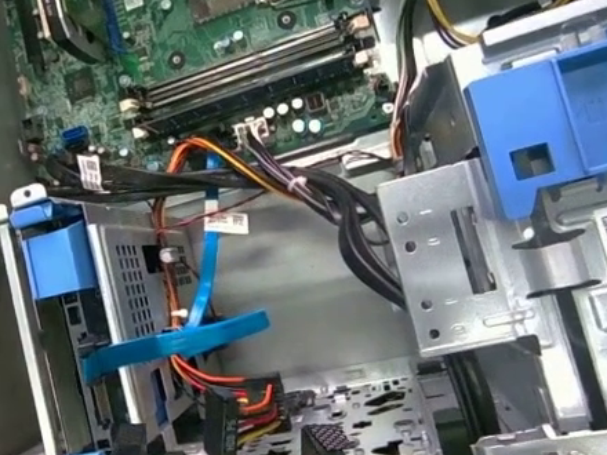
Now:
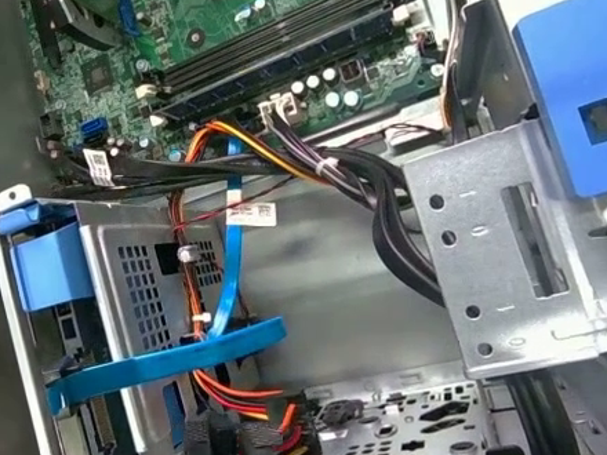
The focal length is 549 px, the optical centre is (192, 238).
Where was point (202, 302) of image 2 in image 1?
[178, 300]
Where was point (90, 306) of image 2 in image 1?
[94, 296]
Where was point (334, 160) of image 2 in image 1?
[303, 179]
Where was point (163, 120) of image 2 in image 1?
[145, 133]
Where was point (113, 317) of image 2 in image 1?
[114, 307]
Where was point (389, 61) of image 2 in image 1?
[348, 96]
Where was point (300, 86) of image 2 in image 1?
[271, 112]
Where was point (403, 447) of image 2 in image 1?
[354, 426]
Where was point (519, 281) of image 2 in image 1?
[461, 282]
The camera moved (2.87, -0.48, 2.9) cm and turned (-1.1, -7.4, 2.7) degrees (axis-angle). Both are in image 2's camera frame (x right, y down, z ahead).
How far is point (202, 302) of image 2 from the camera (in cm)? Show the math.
Same point in image 1: (178, 300)
Lens distortion: small
With the camera's turn undone = (178, 300) rotated by (1.1, 7.4, -2.7) degrees = (252, 289)
Shift in x = 252 − 202 = 50 px
Pixels from centre = 252 − 192 = 60 px
Depth = (focal length × move right − pixels from centre × move ahead) / shift = (549 × 2.87 − 60 × 2.9) / 50 = (1575.63 − 174) / 50 = 1401.63 / 50 = 28.0 cm
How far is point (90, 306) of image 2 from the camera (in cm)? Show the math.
Same point in image 1: (94, 296)
Lens distortion: small
With the camera's turn undone = (94, 296) rotated by (1.1, 7.4, -2.7) degrees = (169, 287)
Shift in x = 169 − 90 = 79 px
Pixels from centre = 169 − 192 = -23 px
Depth = (focal length × move right − pixels from centre × move ahead) / shift = (549 × 2.87 − (-23) × 2.9) / 79 = (1575.63 − (-66.7)) / 79 = 1642.33 / 79 = 20.8 cm
